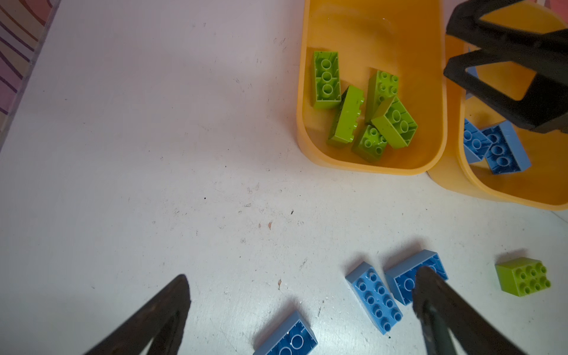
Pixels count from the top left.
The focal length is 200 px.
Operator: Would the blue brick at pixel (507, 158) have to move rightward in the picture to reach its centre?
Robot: no
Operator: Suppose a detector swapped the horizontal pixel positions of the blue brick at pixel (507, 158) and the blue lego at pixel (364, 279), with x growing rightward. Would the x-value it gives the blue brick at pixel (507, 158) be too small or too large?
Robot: too small
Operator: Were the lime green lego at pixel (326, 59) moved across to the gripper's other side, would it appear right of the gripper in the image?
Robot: no
